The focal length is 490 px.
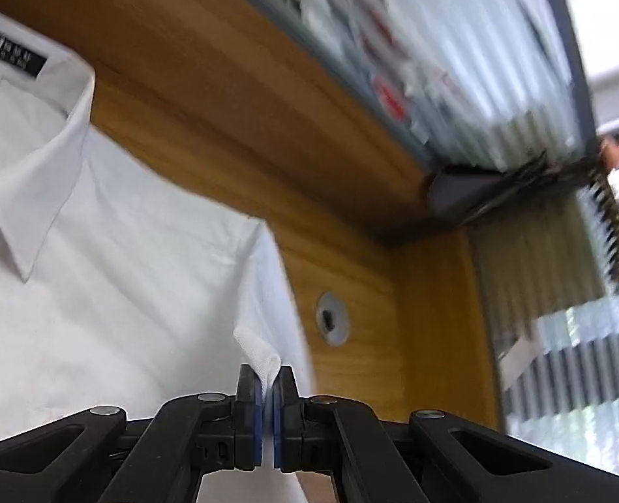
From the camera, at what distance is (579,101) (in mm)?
453

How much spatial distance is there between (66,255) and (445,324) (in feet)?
1.603

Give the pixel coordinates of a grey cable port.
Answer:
[332, 316]

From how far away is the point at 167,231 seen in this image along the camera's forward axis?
1.132ft

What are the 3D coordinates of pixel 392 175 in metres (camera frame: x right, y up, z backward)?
(0.094, 0.085, -0.541)

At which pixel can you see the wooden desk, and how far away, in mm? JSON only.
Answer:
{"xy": [207, 91], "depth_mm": 394}

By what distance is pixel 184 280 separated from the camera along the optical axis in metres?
0.344

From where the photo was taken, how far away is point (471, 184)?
56.4 cm

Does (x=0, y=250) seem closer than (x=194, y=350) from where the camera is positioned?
Yes

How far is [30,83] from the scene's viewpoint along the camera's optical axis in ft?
0.897

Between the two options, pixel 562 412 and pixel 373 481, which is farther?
pixel 562 412

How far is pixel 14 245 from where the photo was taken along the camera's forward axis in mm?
226

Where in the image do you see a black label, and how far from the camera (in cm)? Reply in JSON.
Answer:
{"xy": [9, 49], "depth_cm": 25.4}

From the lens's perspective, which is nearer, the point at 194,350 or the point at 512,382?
the point at 194,350

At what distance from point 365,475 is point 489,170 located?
0.548 metres

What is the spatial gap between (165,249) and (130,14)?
17.6 cm

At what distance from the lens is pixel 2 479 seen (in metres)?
0.059

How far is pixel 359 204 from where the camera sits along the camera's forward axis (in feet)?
1.931

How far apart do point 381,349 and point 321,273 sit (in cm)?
14.0

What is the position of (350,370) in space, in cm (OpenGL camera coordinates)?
(4.5, -12.7, -51.6)
